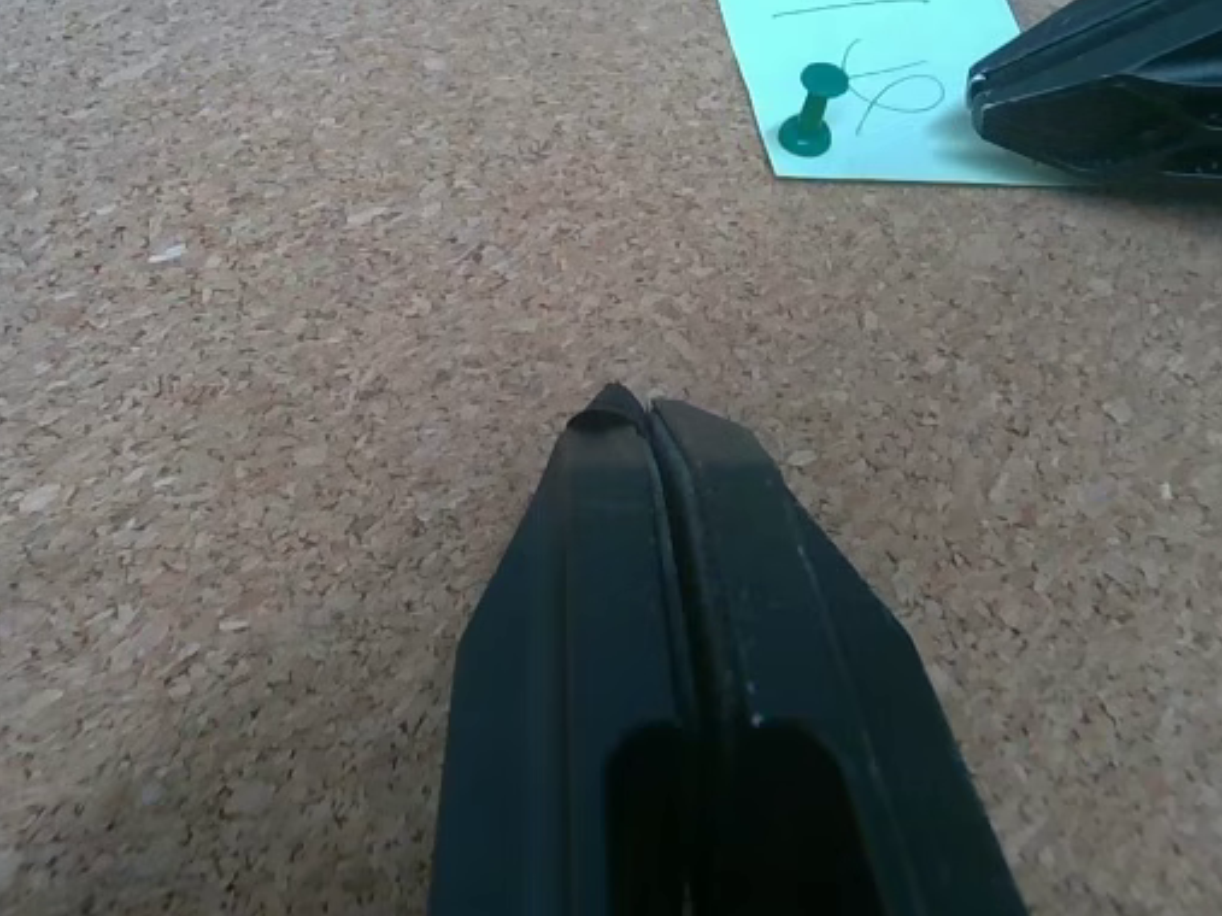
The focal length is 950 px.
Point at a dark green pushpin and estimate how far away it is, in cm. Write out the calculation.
Location: (803, 136)
Edges: (799, 155), (829, 64)
Apparent size = √((829 - 799)² + (155 - 64)²) = 96 px
Real size ≈ 1.4 cm
Distance from the camera = focal length × real size / apparent size = 950 × 1.4 / 96 = 13.9 cm
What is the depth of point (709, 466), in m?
0.08
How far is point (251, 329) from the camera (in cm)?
11.5
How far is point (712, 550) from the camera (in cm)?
7.0
